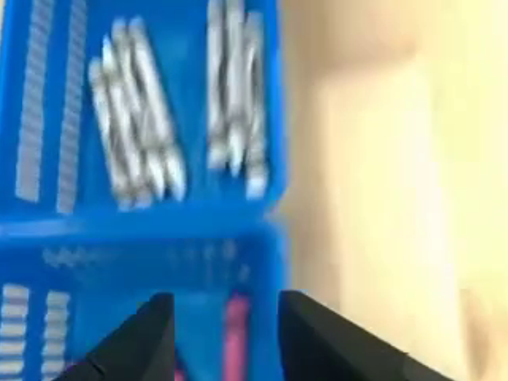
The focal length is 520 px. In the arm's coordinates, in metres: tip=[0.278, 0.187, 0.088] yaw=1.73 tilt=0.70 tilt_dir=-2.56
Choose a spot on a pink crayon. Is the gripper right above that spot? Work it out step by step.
Pink crayon: at (238, 307)
Going straight down, the gripper lands at: (295, 333)
Offset right in the picture ≈ -0.021 m
Offset up in the picture ≈ 0.010 m
Picture right, in the arm's axes = (cos(yaw), sin(yaw)) = (cos(1.73), sin(1.73)) = (-0.159, 0.987)
Picture up, in the arm's axes = (-sin(yaw), cos(yaw)) = (-0.987, -0.159)
Move = offset right × picture right + offset up × picture up = -0.021 × (-0.159, 0.987) + 0.010 × (-0.987, -0.159) = (-0.007, -0.022) m
Target = tip + move = (0.278, 0.187) + (-0.007, -0.022) = (0.271, 0.165) m
Distance to move = √((-0.007)² + (-0.022)²) = 0.023 m
Lined up (within 0.02 m)? 0.023 ≥ 0.02, so no
